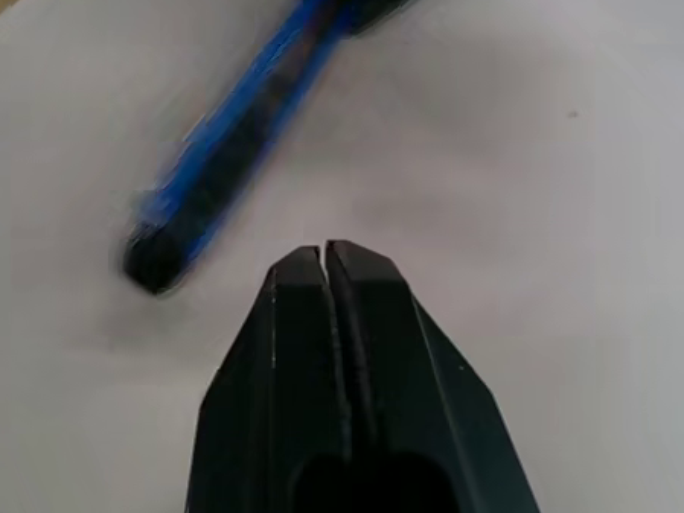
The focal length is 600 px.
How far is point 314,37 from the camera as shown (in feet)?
0.487

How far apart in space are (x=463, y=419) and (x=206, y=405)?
0.028 meters

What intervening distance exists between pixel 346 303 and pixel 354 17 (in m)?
0.106

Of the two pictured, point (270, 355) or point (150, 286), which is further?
point (150, 286)

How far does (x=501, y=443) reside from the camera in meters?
0.065

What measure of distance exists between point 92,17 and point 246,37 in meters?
0.036

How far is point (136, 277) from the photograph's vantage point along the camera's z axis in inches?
4.53

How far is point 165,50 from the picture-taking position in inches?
5.31

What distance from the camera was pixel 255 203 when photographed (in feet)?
0.441

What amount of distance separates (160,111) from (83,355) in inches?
2.16

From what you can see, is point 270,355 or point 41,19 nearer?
point 270,355

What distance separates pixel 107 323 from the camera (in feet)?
0.373

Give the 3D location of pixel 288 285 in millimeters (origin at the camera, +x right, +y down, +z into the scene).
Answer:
(-7, 4, 78)

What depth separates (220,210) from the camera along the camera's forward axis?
0.415ft

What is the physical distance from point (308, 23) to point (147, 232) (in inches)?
2.76

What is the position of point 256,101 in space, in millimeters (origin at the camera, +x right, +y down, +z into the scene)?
(-20, -36, 137)

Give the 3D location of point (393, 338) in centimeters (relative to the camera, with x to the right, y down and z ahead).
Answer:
(0.6, 0.9, 7.0)

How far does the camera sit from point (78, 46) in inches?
5.02

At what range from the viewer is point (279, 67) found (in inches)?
5.60
